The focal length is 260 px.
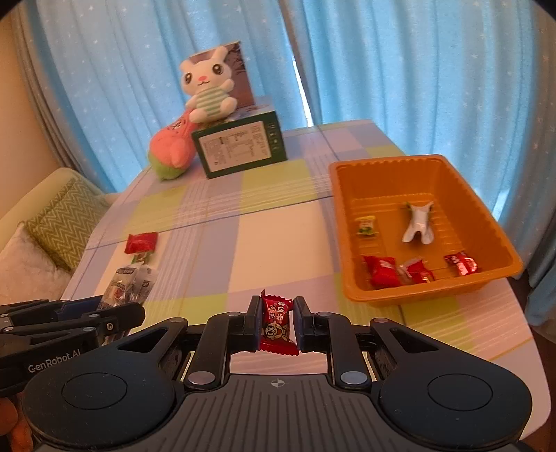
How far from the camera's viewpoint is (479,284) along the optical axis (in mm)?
236

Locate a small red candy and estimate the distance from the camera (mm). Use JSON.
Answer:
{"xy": [276, 322], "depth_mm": 127}

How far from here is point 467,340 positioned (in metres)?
0.219

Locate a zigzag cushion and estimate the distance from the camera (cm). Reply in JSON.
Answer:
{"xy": [59, 223], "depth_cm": 93.7}

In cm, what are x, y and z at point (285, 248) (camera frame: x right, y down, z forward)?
(1.4, 1.2, 39.6)

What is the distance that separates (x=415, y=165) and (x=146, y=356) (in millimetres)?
460

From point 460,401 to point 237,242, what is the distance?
405 mm

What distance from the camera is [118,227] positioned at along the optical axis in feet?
1.869

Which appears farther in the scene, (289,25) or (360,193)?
(289,25)

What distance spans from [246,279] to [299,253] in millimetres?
85

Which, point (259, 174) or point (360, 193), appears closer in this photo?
point (360, 193)

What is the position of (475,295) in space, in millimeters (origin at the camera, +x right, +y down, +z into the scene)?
(250, 68, 253)

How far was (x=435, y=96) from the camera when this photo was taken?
62.7 cm

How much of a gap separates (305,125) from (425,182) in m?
0.504

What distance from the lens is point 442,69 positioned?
0.563 m

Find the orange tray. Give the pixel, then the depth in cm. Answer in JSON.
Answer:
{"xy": [379, 296], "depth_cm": 22.6}

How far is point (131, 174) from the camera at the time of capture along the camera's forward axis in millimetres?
1264

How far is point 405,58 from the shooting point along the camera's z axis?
1.909 feet

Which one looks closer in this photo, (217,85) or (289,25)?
(217,85)

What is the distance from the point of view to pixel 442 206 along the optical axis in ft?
1.218
